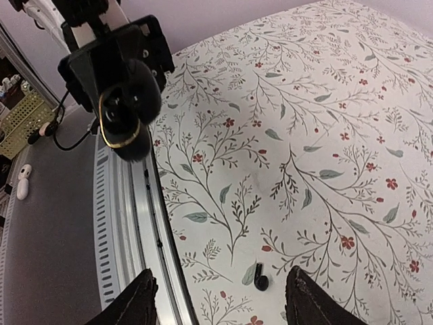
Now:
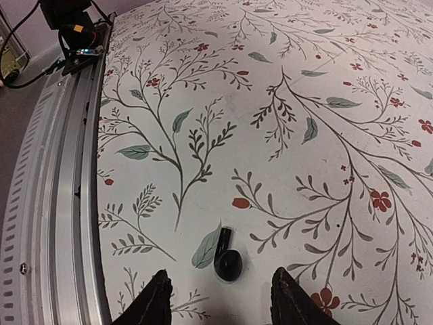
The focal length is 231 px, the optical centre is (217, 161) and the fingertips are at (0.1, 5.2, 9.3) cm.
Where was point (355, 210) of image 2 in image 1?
[331, 249]
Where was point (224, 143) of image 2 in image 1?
[254, 211]
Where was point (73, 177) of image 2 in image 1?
[152, 233]
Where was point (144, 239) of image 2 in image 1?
[213, 272]
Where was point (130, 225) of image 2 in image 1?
[203, 264]
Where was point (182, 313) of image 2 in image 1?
[239, 310]
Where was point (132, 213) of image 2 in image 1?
[203, 257]
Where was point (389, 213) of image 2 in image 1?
[352, 250]
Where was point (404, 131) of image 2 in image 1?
[372, 191]
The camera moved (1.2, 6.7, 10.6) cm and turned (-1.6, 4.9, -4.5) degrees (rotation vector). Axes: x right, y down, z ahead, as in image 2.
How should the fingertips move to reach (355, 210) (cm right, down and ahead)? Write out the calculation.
In image 1: (331, 249)
Lens distortion: too large to triangulate
Estimated depth: about 12.1 cm
Right of the camera: about 8.4 cm
Down from the camera: about 3.0 cm
From the fingertips = (right, down, depth) - fingertips = (8.4, 3.0, 12.1) - (0.1, 5.2, 9.3) = (8.3, -2.2, 2.8) cm
Between the fingers? no
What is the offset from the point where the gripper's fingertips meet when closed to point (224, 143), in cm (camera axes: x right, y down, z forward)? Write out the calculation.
In image 1: (254, 211)
Lens distortion: small
Corrected for the turn = (254, 211) rotated by (1.6, -4.9, 4.5) degrees = (230, 206)
Disparity in y = 206 - 143 = 63 px
Pixels from centre = 206 - 161 = 45 px
Depth = (focal length * move down - pixels from centre * move ahead) / disparity = (231 * 6.7 - 45 * 10.6) / 63 = (1547.7 - 477) / 63 = 1070.7 / 63 = 17.0 cm
Right of the camera = (x - centre x) * depth / focal length = (224 - 217) * 17.0 / 231 = 0.5 cm
Down from the camera = (y - centre y) * depth / focal length = (143 - 161) * 17.0 / 231 = -1.3 cm
From the fingertips = (right, down, depth) - fingertips = (0.5, -1.3, 17.0) - (0.1, 5.2, 9.3) = (0.4, -6.5, 7.7) cm
Between the fingers? no
